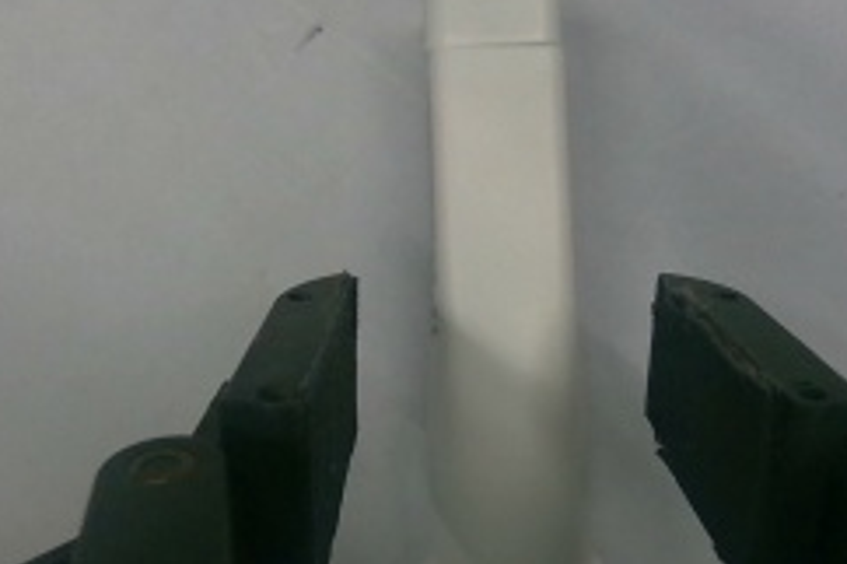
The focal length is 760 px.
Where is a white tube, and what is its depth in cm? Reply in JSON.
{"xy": [502, 271], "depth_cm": 10.0}
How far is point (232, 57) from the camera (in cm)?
14.7
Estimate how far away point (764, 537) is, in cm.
7.3
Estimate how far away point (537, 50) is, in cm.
9.9
